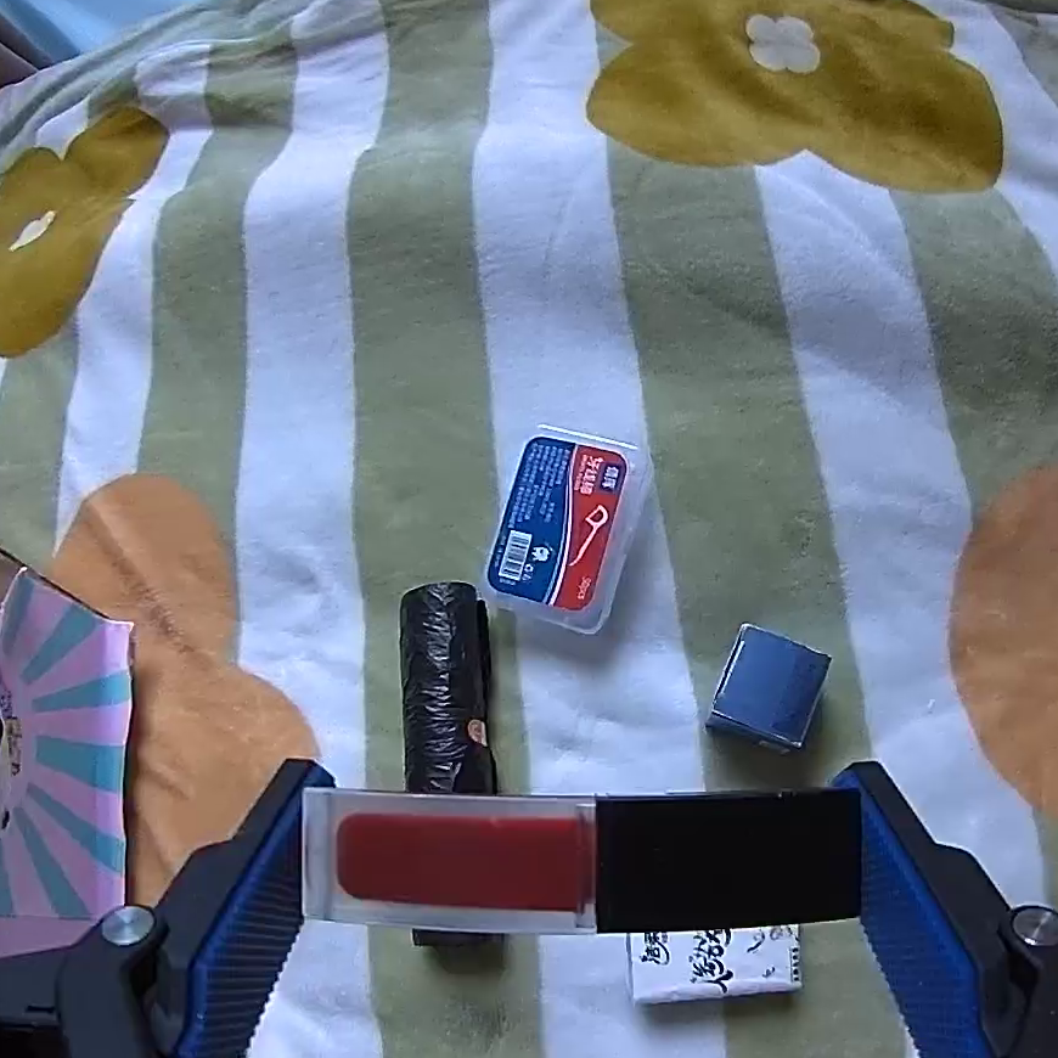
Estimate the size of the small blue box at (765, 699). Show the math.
True size ≈ 4.0 cm
Endpoints: (753, 738), (786, 638)
Size in pixels = sqrt((786 - 753)^2 + (738 - 638)^2) = 105 px
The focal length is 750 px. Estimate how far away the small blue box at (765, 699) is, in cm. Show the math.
Distance from the camera = focal length * true size / size in pixels = 750 * 4.0 / 105 = 28.6 cm
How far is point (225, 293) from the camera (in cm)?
36.8
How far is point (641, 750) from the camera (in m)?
0.294
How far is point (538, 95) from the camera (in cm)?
37.8
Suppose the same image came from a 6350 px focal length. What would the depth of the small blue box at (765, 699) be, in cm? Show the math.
Distance from the camera = focal length * true size / size in pixels = 6350 * 4.0 / 105 = 241.9 cm
